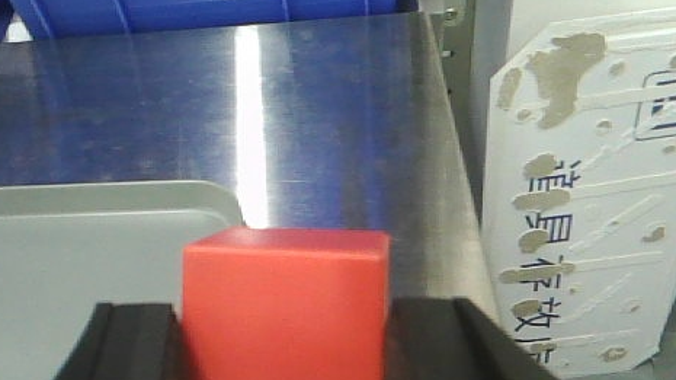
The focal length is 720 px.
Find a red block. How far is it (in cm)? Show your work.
Position in the image: (284, 306)
Edge pixels: (186, 344), (382, 349)
Size in pixels = √((382 - 186)² + (349 - 344)²) = 196 px
Actual size ≈ 3.0 cm
Distance from the camera = focal length · actual size / size in pixels = 720 · 3.0 / 196 = 11.0 cm
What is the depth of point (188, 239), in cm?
40.8
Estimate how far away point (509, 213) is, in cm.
97.8
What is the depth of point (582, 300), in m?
1.106
